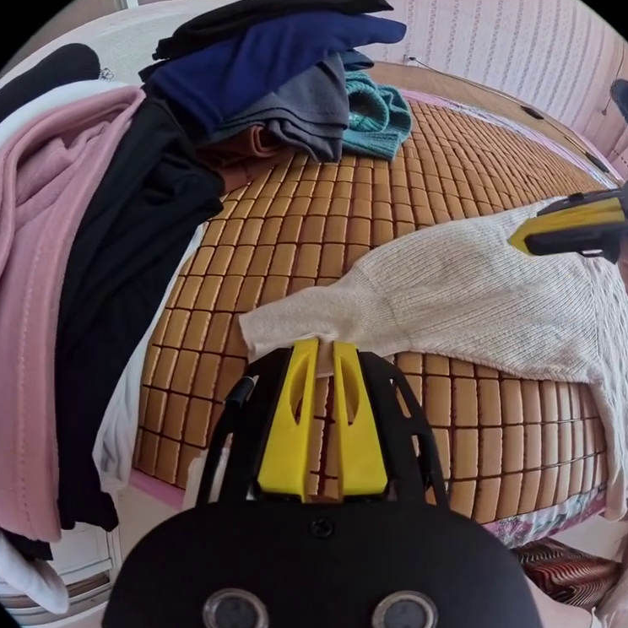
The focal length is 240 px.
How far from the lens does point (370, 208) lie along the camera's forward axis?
12.26 inches

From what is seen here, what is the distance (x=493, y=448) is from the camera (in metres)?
0.164

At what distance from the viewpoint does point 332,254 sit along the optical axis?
0.281m

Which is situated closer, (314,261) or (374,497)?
(374,497)

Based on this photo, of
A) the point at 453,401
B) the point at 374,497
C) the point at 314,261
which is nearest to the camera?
the point at 374,497

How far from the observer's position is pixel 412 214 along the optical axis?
0.981 ft

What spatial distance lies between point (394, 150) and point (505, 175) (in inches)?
9.82

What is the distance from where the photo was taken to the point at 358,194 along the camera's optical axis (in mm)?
329

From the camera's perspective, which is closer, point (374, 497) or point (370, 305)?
point (374, 497)

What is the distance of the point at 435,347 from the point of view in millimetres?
213

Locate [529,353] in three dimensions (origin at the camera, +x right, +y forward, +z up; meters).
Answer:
(0.237, 0.193, -0.037)

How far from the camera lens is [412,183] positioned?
335 millimetres

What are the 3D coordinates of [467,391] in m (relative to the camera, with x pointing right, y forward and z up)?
(0.150, 0.195, -0.073)

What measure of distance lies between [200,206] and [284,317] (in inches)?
5.41

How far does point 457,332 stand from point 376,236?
0.495 feet

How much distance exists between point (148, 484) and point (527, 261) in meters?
0.550

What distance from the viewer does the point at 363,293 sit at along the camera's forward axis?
9.61 inches

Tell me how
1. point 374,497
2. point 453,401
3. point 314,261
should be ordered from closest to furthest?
1. point 374,497
2. point 453,401
3. point 314,261

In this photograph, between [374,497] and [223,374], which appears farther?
[223,374]

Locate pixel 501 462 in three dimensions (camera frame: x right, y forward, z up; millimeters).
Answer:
(184, 158, -141)

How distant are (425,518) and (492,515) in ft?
0.763

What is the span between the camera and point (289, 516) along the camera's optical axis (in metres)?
0.044

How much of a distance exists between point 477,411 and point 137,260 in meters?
0.330
